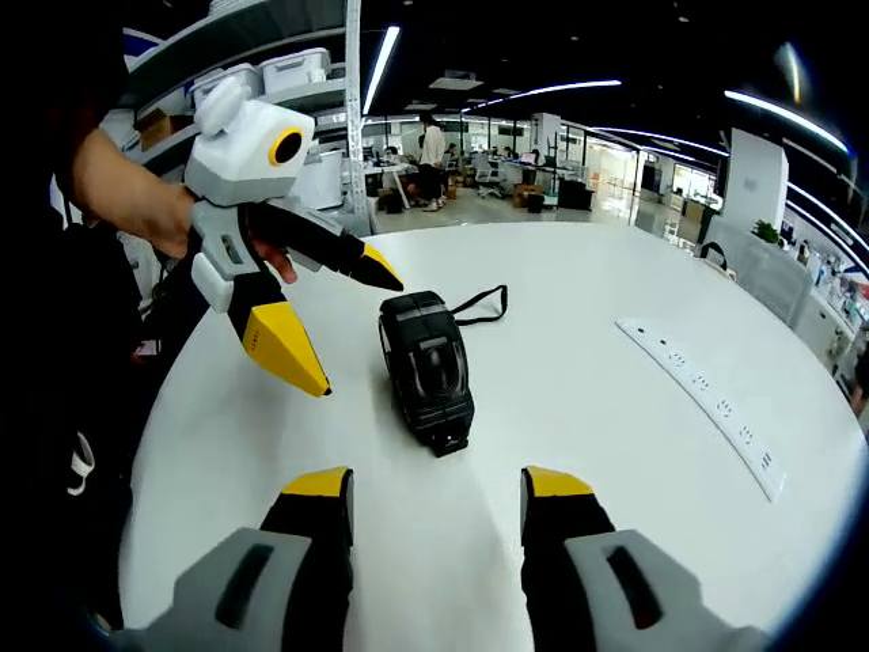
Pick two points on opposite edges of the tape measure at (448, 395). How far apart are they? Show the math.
Real size ≈ 9.9 cm
Opposite edges: (442, 301), (453, 451)
Size in pixels = √((453 − 442)² + (451 − 301)²) = 150 px
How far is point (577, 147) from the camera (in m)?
4.561
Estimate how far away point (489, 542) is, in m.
0.132
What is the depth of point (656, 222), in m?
3.535
